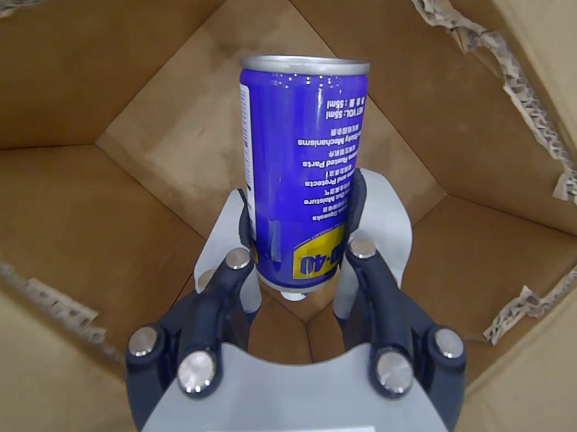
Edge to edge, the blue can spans 3.8 cm.
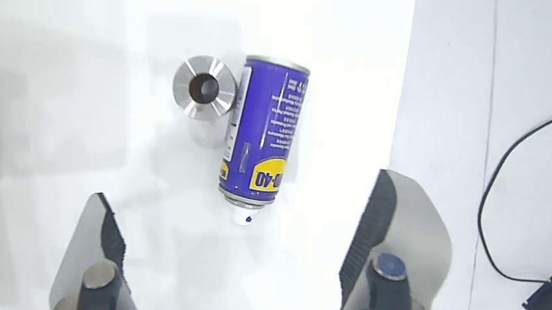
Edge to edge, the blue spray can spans 4.3 cm.
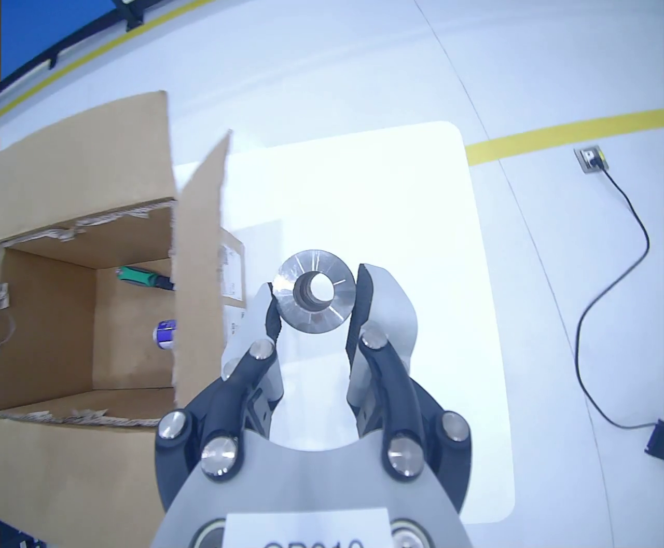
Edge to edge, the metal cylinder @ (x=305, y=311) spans 3.5 cm.
